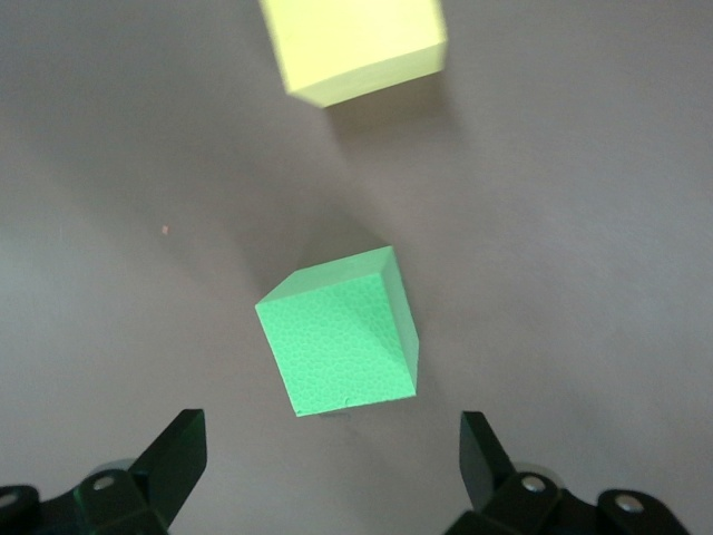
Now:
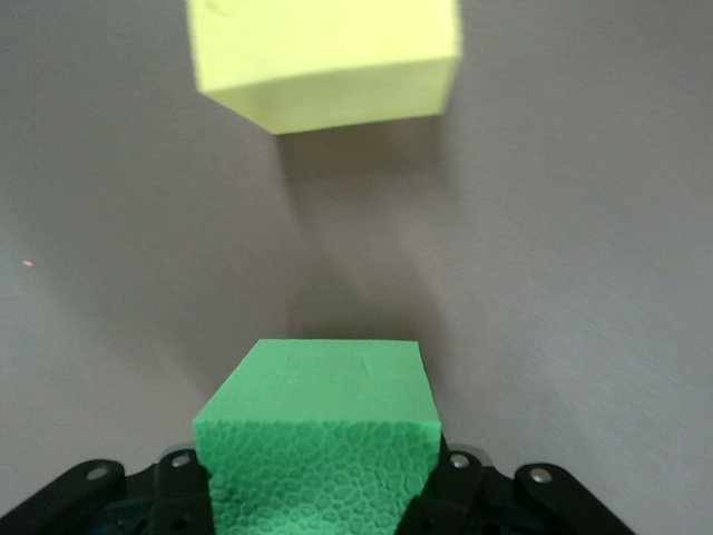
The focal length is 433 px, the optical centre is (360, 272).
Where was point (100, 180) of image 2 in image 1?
[206, 160]
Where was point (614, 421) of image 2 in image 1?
[597, 273]
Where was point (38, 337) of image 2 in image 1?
[182, 279]
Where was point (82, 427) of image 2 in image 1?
[222, 337]
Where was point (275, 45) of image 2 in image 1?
[329, 55]
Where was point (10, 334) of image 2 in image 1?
[163, 281]
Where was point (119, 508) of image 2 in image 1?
on the gripper
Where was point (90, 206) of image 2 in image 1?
[202, 181]
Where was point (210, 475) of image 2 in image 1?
on the gripper
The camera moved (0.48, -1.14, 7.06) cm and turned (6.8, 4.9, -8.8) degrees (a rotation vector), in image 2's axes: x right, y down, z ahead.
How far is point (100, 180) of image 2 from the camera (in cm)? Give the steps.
Match in image 1: (206, 160)
Lens distortion: small
Without the rotation = (206, 160) rotated by (-6.8, -4.9, 8.8) degrees = (183, 186)
Shift in x = 183 − 100 = 83 px
Pixels from centre = 183 − 360 = -177 px
Depth = (focal length × move right − pixels from centre × move ahead) ÷ shift = (433 × 0.48 − (-177) × 7.06) ÷ 83 = (207.84 − (-1249.62)) ÷ 83 = 1457.46 ÷ 83 = 17.6 cm
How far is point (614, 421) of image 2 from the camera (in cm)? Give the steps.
Match in image 1: (597, 273)
Lens distortion: small
Without the rotation = (597, 273) rotated by (-6.8, -4.9, 8.8) degrees = (547, 356)
Shift in x = 547 − 614 = -67 px
Pixels from centre = 547 − 360 = 187 px
Depth = (focal length × move right − pixels from centre × move ahead) ÷ shift = (433 × 0.48 − 187 × 7.06) ÷ (-67) = (207.84 − 1320.22) ÷ (-67) = -1112.38 ÷ (-67) = 16.6 cm
